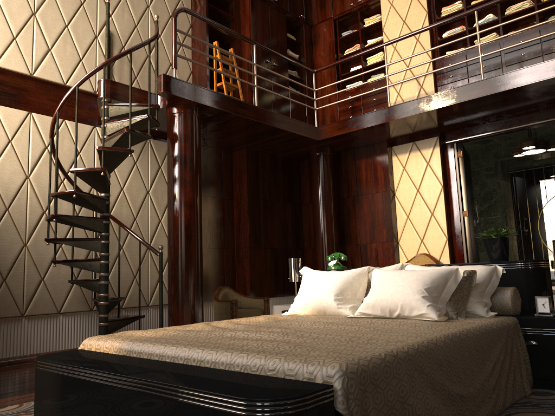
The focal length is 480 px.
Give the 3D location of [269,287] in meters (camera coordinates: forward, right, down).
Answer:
(5.90, -0.10, 0.97)

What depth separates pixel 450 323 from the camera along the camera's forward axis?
86.1 inches

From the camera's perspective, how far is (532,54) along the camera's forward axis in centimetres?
495

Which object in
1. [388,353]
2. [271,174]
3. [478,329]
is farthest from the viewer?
[271,174]

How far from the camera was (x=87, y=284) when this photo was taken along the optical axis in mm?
4050

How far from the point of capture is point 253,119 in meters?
4.86

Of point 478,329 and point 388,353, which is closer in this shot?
point 388,353

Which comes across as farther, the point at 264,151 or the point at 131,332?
the point at 264,151

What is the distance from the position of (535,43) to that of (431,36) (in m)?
1.17

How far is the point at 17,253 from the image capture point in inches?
158

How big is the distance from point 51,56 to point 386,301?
150 inches

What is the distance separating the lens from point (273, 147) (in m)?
5.92

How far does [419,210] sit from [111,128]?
11.3 feet

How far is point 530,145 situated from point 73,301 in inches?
198

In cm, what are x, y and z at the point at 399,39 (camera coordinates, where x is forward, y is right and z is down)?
(511, 130, -179)

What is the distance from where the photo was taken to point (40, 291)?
13.5ft

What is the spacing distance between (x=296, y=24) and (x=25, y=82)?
12.6ft

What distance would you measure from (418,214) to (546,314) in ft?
10.3

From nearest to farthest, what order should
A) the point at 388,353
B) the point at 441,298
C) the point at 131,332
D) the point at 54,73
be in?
1. the point at 388,353
2. the point at 131,332
3. the point at 441,298
4. the point at 54,73

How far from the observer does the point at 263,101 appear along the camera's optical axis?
19.6 feet

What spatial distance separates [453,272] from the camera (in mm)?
2447

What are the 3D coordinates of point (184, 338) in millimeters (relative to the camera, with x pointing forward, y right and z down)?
(2026, -392, 549)

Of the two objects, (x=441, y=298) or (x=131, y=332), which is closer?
(x=131, y=332)
